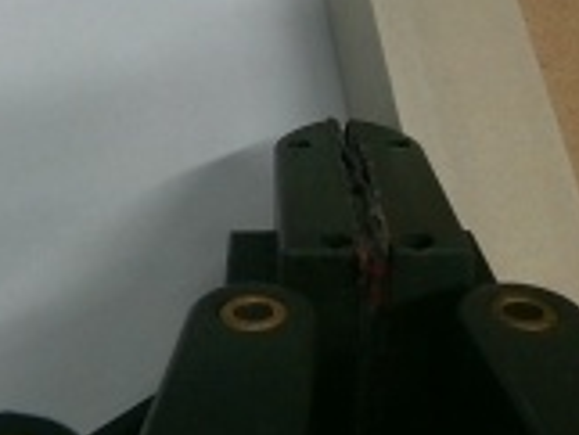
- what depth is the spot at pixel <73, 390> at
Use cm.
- 10.2 cm.
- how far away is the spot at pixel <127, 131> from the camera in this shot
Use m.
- 0.116 m.
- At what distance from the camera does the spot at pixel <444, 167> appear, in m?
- 0.102 m.
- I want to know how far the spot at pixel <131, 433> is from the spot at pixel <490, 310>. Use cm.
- 3.4 cm.
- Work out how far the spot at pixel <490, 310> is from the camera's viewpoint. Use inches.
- 2.9 in.
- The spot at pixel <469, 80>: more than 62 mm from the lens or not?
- Yes.
